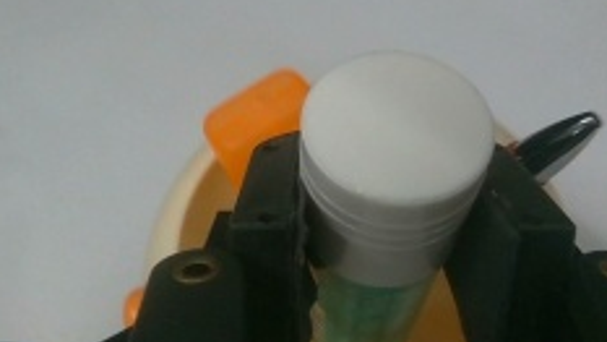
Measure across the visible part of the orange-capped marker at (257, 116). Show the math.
Real size: about 2.6 cm
Opposite edges: (217, 157), (298, 76)
Size in pixels = sqrt((298 - 217)^2 + (157 - 76)^2) = 115 px
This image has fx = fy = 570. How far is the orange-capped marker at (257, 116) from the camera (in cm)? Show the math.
Distance from the camera = focal length * real size / size in pixels = 570 * 2.6 / 115 = 12.9 cm
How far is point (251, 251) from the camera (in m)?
0.07
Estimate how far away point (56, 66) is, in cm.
31.1
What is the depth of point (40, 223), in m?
0.26
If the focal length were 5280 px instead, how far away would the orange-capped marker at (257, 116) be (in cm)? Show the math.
Distance from the camera = focal length * real size / size in pixels = 5280 * 2.6 / 115 = 119.4 cm
